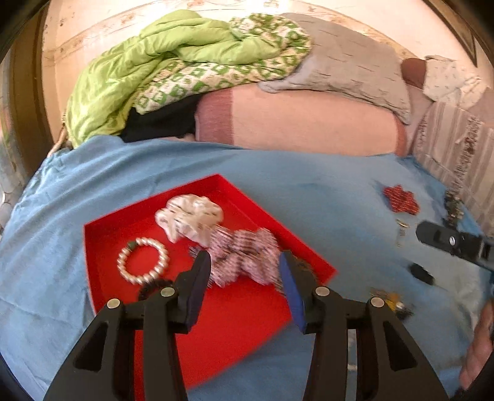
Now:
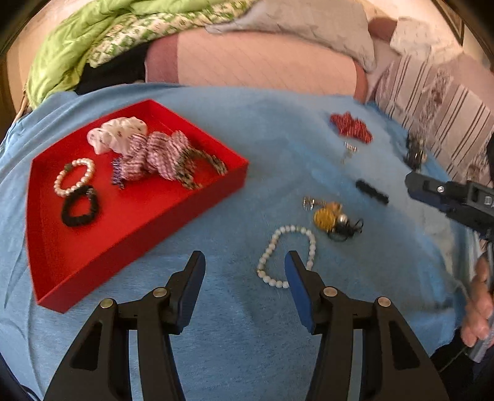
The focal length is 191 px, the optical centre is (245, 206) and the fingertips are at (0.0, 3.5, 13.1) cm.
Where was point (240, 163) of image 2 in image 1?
[327, 270]
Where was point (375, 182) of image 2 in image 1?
[424, 262]
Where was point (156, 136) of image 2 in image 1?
[244, 236]
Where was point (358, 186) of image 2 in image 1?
[411, 270]
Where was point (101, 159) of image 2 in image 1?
[176, 247]
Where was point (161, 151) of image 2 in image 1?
[254, 257]
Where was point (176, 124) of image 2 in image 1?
[250, 210]
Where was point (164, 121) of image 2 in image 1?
[233, 200]
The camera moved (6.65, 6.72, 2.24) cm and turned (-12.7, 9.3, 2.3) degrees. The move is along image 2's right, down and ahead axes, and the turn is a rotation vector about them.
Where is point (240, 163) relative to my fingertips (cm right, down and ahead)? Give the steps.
In image 1: (327, 270)
Lens distortion: too large to triangulate
Depth ≈ 19.0 cm
Right of the camera = (x - centre x) · depth / focal length = (240 - 245) · 19.0 / 191 = -0.5 cm
Down from the camera = (y - centre y) · depth / focal length = (163 - 206) · 19.0 / 191 = -4.3 cm
Offset = (right, down, depth) - fingertips = (-0.5, -4.3, 19.0) - (0.0, 3.5, 13.1) = (-0.5, -7.8, 5.9) cm
Between the fingers? no
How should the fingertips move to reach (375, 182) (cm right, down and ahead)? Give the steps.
In image 1: (424, 262)
Lens distortion: too large to triangulate
Depth ≈ 25.7 cm
Right of the camera ≈ 21.1 cm
Down from the camera ≈ -3.9 cm
Offset = (right, down, depth) - fingertips = (21.1, -3.9, 25.7) - (0.0, 3.5, 13.1) = (21.1, -7.4, 12.6) cm
Between the fingers? no
